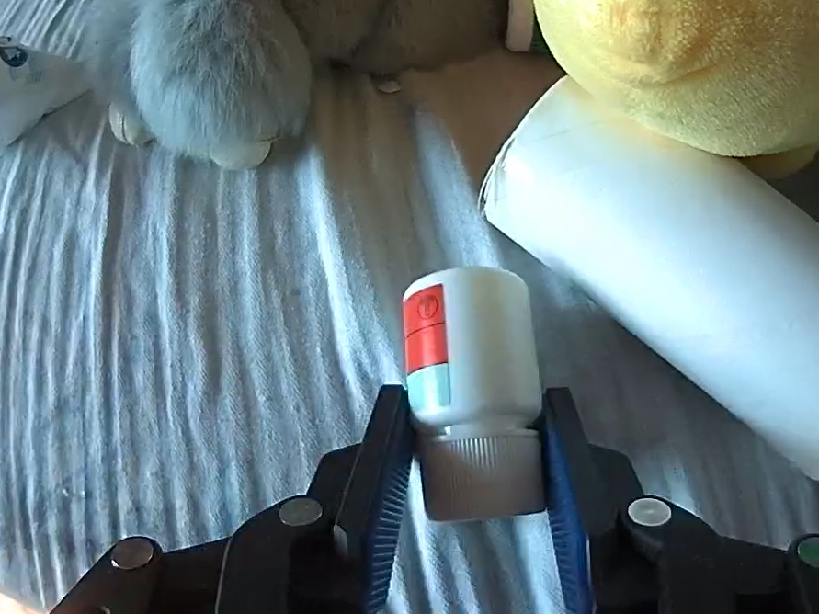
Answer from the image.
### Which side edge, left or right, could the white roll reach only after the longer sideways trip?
left

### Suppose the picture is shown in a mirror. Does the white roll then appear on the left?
yes

